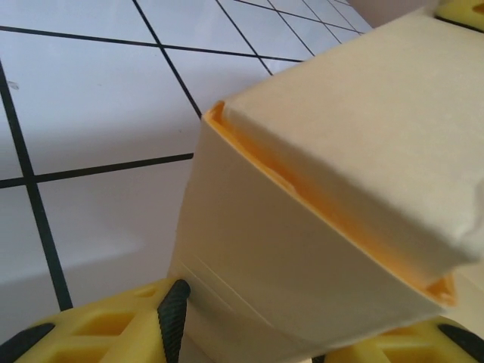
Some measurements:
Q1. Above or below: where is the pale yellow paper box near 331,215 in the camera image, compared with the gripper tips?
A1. above

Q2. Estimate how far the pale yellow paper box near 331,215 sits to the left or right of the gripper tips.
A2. right by 1.2 cm

